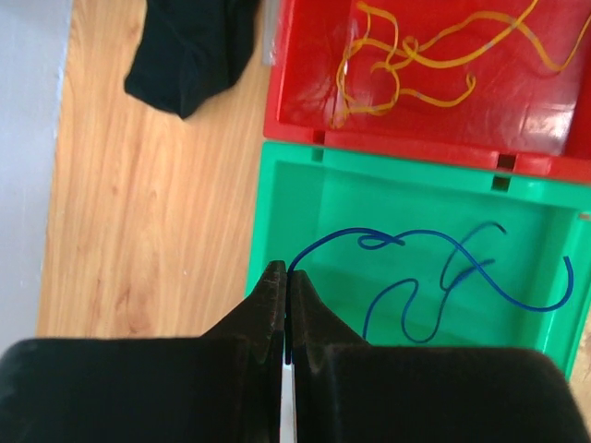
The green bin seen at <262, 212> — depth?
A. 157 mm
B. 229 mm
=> B
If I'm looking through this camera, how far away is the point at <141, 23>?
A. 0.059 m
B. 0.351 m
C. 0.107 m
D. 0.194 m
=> B
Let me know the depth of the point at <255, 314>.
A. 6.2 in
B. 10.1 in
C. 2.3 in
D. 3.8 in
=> D
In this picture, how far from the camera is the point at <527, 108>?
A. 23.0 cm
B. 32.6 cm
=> A
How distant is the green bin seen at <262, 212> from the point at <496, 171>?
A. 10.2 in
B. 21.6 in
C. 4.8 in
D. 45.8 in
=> C
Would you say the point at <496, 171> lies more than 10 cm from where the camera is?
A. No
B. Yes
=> B
